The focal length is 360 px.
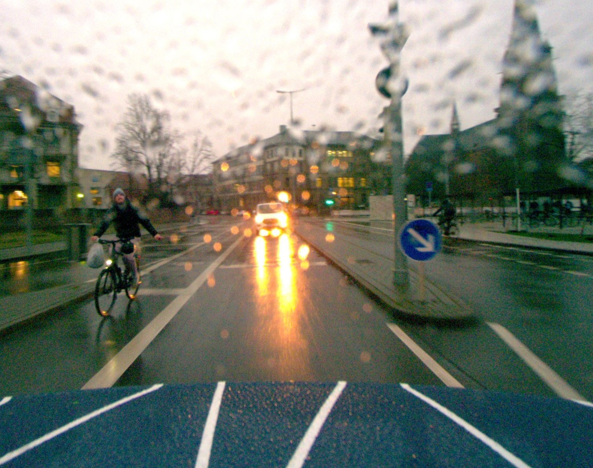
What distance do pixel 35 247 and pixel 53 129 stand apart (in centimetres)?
3861

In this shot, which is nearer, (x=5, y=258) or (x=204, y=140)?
(x=5, y=258)

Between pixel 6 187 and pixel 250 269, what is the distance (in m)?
42.0

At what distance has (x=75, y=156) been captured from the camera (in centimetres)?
4834

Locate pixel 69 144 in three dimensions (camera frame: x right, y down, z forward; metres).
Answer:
(-33.07, -12.91, 45.48)

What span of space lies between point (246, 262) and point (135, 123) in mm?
51107

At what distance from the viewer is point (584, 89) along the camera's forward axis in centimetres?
6518

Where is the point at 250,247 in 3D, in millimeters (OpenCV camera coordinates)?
(-2121, 574, 15180)

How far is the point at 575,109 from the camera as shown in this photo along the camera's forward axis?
68.9m

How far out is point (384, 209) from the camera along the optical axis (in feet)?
137

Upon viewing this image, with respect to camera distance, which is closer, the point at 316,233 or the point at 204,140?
the point at 316,233

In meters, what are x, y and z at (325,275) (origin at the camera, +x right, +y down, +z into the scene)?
(0.54, 0.94, 8.80)

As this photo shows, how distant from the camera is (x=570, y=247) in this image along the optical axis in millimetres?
14866

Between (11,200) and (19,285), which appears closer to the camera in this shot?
(19,285)

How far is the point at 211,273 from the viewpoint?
9.18 meters

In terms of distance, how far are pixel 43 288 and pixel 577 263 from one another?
13630 millimetres

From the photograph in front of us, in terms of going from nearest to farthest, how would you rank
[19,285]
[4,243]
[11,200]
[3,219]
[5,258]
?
[19,285] → [5,258] → [4,243] → [3,219] → [11,200]

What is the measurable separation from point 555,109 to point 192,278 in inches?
2881

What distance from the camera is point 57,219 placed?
37.2m

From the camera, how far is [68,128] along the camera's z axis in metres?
45.2

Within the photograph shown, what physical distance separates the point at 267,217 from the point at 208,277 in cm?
1499

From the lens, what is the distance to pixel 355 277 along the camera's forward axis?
798 cm

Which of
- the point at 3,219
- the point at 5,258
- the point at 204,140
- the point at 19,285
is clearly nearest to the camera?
the point at 19,285
